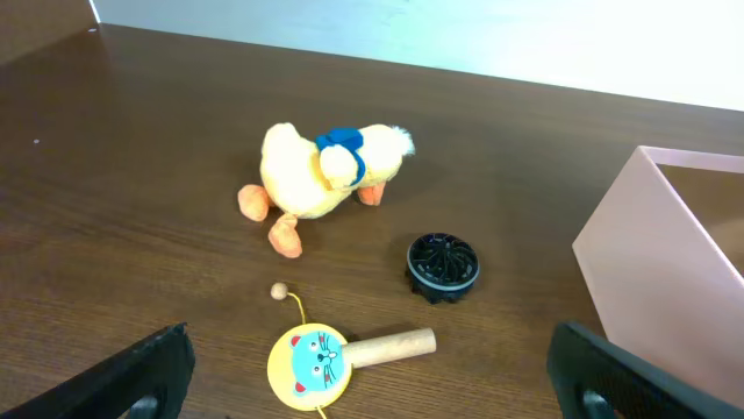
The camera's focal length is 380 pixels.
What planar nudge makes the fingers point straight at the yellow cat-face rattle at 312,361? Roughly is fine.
Go 1 inch left and 4 inches down.

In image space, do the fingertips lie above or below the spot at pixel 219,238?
In the image, the fingertips are below the spot at pixel 219,238.

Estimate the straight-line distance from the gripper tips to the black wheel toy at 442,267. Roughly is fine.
Around 7 inches, I'd say.

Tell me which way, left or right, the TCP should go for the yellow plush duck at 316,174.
Left, I think.

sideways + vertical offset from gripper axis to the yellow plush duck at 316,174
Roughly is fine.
Move 2 inches left and 1 inch down.

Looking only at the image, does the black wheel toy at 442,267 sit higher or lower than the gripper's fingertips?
In the image, the black wheel toy at 442,267 appears higher than the gripper's fingertips.

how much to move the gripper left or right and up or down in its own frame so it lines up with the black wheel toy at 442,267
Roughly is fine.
You'd move 2 inches right and 3 inches down.

